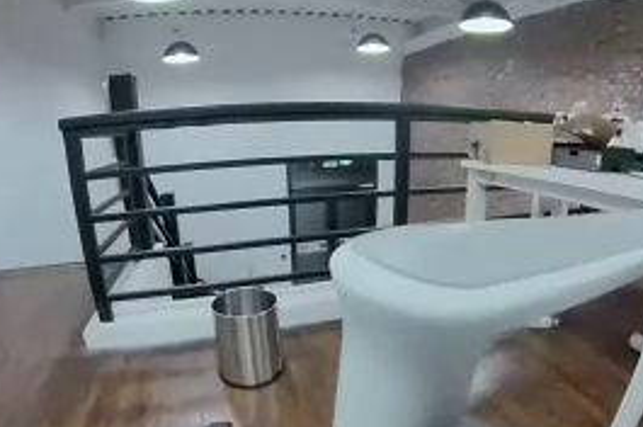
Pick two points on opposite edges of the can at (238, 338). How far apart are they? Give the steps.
Actual size ≈ 21.4 cm
Edge pixels: (217, 340), (277, 335)
Apparent size = √((277 − 217)² + (340 − 335)²) = 60 px
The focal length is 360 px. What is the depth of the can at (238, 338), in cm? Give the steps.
Depth = focal length × actual size / apparent size = 360 × 21.4 / 60 = 128.4 cm
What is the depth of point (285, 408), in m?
1.174
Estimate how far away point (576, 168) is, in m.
1.029
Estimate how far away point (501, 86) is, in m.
4.628
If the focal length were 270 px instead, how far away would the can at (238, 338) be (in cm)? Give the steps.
Depth = focal length × actual size / apparent size = 270 × 21.4 / 60 = 96.3 cm
